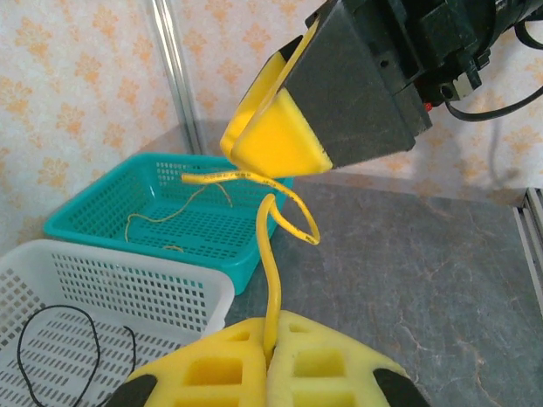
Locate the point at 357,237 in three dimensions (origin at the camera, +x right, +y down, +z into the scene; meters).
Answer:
(0.146, 0.059, 0.584)

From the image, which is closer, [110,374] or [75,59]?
[110,374]

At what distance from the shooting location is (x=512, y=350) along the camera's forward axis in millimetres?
398

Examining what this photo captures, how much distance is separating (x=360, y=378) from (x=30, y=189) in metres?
0.600

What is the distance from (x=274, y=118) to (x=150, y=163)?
625 mm

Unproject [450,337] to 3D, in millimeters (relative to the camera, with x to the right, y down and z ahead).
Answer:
(221, 165, 419)

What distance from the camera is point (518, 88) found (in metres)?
0.566

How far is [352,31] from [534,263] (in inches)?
21.49

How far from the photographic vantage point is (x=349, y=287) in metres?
0.500

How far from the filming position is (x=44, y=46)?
0.512 meters

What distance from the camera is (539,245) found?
0.525 m

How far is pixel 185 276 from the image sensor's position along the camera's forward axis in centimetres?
41.2

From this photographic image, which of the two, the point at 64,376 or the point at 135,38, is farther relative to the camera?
the point at 135,38

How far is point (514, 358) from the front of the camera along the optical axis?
39.0 cm

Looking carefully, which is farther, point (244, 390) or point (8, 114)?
point (8, 114)

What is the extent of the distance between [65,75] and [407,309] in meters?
0.627

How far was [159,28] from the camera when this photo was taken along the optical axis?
0.705 meters

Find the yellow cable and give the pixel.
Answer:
[269,257]
